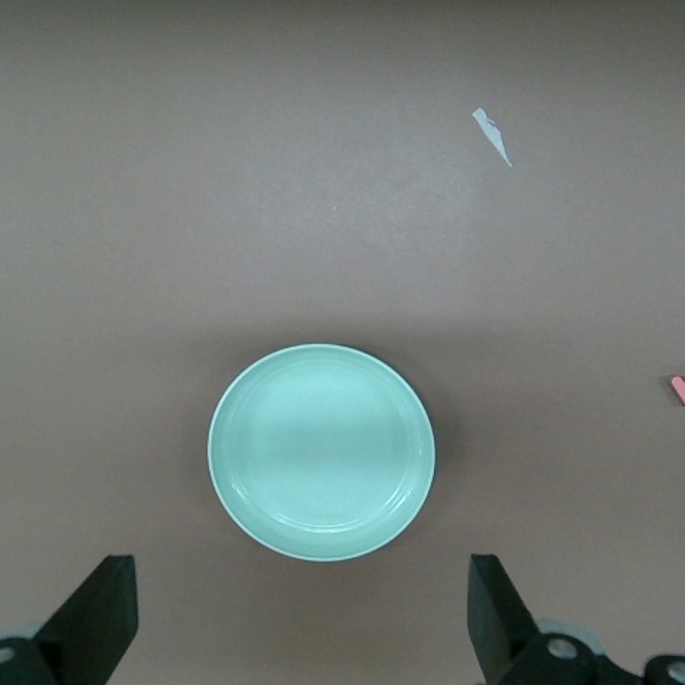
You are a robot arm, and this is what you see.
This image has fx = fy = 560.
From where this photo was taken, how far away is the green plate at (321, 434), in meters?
0.512 meters
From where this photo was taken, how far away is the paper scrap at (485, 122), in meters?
0.462 meters
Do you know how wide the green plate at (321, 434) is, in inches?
7.8 inches
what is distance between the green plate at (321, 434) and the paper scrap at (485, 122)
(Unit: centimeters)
30.2 centimeters
